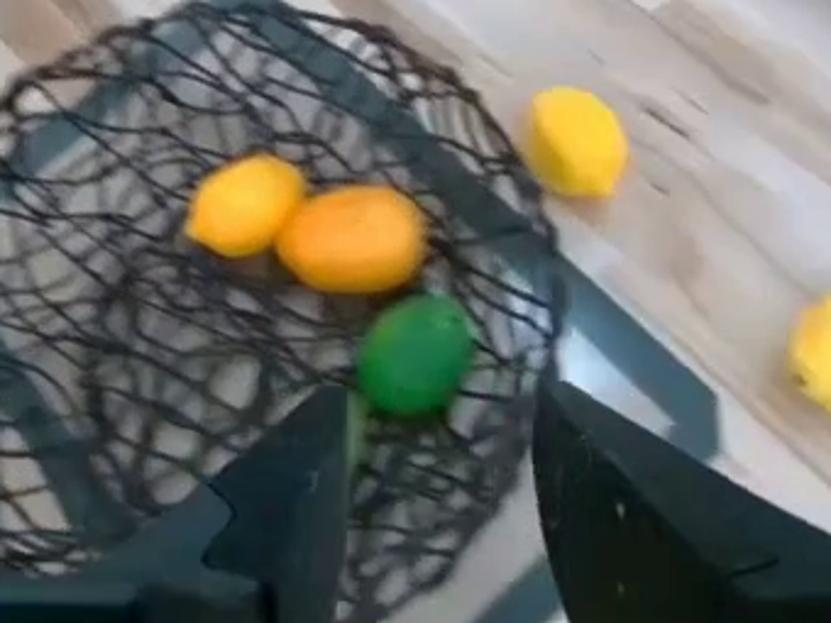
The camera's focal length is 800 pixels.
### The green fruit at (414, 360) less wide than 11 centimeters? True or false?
true

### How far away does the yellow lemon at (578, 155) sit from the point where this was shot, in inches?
17 inches

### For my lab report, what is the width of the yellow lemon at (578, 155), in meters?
0.05 meters

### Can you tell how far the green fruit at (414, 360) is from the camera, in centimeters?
38 centimeters

